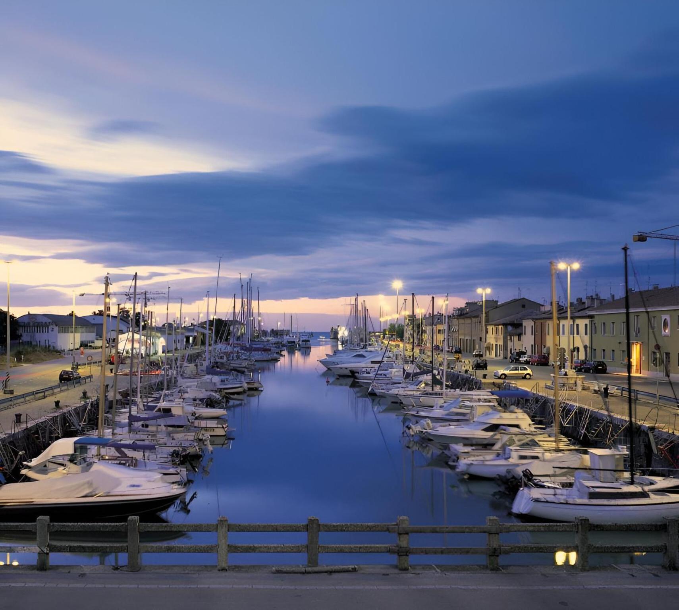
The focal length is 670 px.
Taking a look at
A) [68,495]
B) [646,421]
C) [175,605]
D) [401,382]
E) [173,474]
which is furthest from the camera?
[401,382]

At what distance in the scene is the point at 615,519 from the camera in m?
22.5

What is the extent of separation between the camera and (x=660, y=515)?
22.8 m

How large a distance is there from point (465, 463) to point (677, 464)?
378 inches

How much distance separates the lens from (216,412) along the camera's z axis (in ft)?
166

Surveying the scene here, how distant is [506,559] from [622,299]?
60.8m

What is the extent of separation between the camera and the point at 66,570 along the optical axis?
12508 mm

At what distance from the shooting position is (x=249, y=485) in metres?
33.9

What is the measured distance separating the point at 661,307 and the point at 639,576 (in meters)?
53.5

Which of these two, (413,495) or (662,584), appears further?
(413,495)

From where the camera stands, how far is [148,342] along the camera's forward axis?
6538cm

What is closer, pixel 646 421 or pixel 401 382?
pixel 646 421

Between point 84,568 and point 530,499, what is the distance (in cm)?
1671

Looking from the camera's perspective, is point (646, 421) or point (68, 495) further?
point (646, 421)

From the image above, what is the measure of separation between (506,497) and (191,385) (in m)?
42.2

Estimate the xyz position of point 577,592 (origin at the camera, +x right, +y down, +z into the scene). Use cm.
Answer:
(411, 496, 1159)

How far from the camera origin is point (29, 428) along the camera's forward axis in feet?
118

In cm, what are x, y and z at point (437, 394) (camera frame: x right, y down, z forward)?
(864, 787, 5906)

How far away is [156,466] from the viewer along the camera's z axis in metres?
30.7

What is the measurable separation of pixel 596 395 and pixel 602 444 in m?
12.2

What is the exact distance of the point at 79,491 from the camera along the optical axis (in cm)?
2411

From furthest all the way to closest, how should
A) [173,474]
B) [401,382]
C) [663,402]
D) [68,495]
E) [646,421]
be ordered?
[401,382]
[663,402]
[646,421]
[173,474]
[68,495]

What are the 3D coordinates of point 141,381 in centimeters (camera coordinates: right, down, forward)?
(-1820, 701, 6162)
